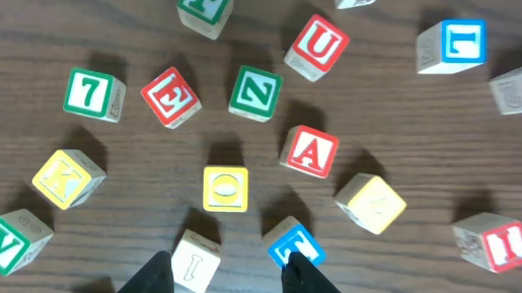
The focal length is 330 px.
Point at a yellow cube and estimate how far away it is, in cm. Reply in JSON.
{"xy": [368, 200], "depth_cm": 22.3}
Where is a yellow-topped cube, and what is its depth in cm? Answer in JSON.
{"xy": [68, 178], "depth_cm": 22.0}
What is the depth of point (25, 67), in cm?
25.0
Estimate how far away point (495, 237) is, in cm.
22.4
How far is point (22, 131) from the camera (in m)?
0.250
